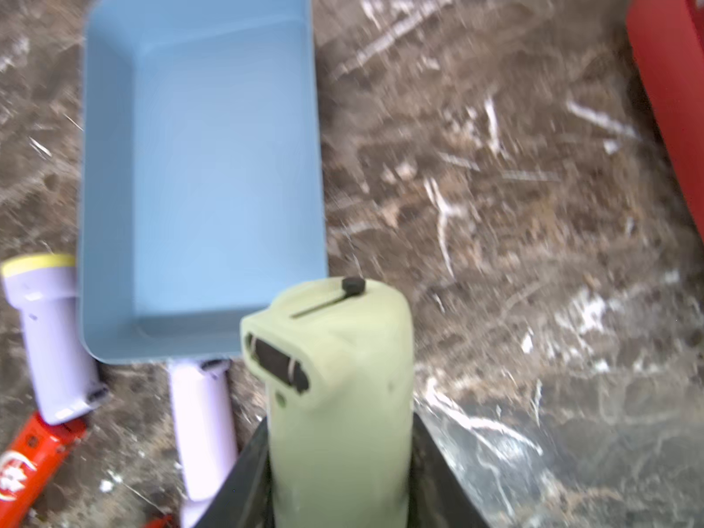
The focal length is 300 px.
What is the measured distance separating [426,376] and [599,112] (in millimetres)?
221

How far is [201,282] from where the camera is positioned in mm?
242

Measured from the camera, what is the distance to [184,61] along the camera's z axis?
0.855ft

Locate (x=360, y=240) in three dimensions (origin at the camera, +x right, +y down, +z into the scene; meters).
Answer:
(0.006, -0.017, 0.234)

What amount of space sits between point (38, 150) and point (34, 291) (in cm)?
14.9

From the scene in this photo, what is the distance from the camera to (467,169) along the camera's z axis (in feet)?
0.755

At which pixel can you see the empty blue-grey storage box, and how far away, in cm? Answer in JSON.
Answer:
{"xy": [202, 183], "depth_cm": 24.9}

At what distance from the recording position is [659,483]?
20.2 cm

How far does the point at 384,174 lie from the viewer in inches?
9.31

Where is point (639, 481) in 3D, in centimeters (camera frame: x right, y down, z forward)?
(18.9, 13.4, 20.3)

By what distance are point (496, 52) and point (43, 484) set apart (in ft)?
1.593

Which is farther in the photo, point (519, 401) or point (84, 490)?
point (84, 490)

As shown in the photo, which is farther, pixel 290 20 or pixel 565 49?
pixel 290 20

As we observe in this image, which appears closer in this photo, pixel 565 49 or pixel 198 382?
pixel 198 382

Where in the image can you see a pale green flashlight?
[332, 366]

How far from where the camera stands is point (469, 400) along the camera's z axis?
217mm

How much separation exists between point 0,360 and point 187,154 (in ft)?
0.822

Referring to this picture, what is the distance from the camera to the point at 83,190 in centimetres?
21.7

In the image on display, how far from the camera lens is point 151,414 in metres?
0.242
